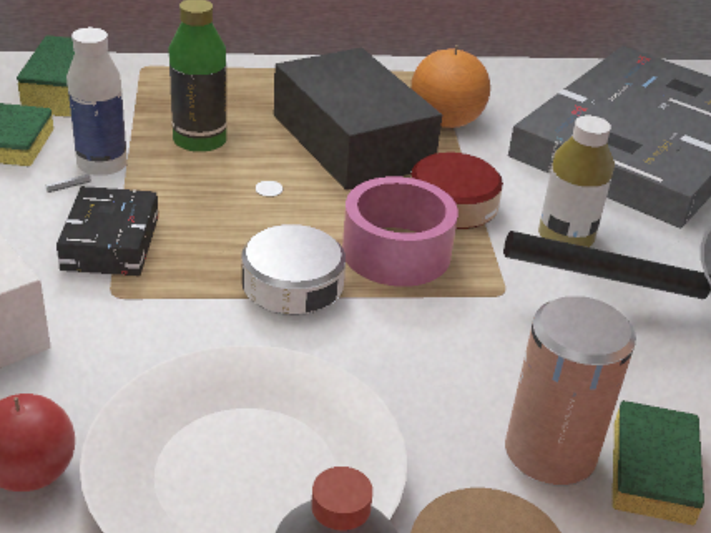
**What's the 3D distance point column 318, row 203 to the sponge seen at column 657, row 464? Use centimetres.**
40.7 cm

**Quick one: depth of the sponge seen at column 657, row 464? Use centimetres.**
70.7 cm

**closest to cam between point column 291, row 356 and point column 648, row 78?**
Point column 291, row 356

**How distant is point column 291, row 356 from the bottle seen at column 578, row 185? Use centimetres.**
30.5 cm

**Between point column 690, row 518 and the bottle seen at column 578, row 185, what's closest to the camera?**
Point column 690, row 518

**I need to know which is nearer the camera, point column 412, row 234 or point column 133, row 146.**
Point column 412, row 234

